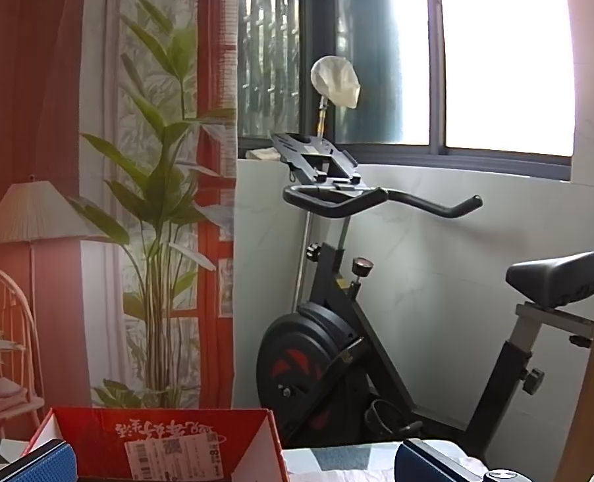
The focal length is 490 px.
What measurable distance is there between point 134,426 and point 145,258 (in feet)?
1.820

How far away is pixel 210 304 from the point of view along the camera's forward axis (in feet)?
4.128

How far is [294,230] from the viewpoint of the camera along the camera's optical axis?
1.831 metres

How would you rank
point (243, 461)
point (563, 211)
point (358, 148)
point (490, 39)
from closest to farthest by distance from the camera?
1. point (243, 461)
2. point (563, 211)
3. point (490, 39)
4. point (358, 148)

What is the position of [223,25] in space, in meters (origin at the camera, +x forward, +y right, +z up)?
(1.202, -0.175, 0.574)

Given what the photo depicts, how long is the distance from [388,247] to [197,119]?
0.748 metres

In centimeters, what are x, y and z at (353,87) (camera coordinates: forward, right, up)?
(175.7, 21.6, 56.9)

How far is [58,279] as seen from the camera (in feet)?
3.278

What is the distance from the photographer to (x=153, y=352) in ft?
3.814

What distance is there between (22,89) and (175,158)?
0.404 metres

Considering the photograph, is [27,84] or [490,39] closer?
[27,84]

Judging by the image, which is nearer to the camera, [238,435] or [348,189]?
[238,435]

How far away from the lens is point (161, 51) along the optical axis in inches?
43.42

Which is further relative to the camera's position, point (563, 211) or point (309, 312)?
point (309, 312)

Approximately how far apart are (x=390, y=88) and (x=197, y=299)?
1.119 metres

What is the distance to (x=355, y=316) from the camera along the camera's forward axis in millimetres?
1346

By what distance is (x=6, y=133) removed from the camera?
35.42 inches

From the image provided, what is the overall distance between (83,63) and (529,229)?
1128 millimetres

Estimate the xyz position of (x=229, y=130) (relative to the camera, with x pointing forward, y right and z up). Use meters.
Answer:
(1.243, -0.167, 0.287)

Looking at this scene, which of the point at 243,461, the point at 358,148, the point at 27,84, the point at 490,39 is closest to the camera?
the point at 243,461

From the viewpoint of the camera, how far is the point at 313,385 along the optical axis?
1426mm

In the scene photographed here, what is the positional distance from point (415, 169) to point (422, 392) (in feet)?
2.264

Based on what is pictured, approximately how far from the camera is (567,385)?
959mm
